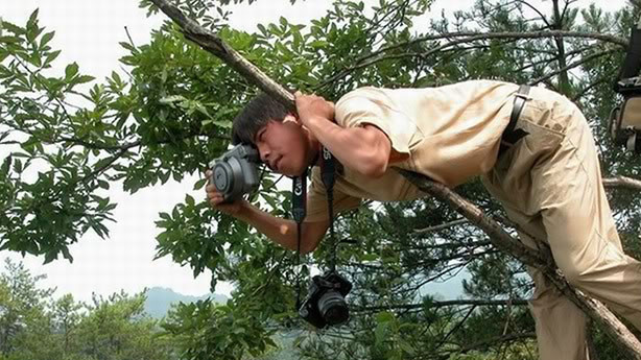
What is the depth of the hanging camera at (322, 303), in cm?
209.4
